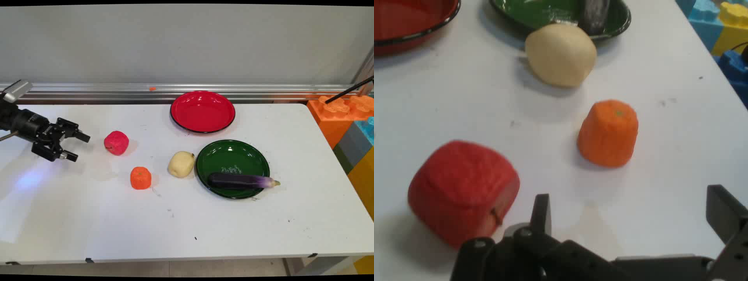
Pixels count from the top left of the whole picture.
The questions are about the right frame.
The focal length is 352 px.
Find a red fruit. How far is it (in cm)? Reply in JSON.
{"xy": [463, 190], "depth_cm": 23.2}
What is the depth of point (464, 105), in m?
0.38
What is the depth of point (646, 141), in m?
0.40
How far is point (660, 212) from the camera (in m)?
0.33
